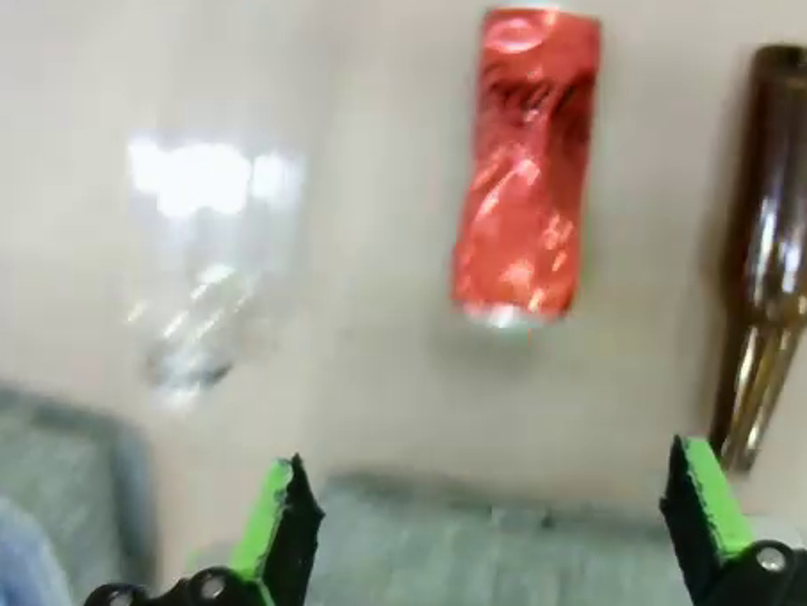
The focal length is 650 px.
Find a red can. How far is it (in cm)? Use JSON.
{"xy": [526, 189], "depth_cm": 25.9}
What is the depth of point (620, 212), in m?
0.281
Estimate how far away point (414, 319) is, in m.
0.301
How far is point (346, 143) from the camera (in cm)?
28.4
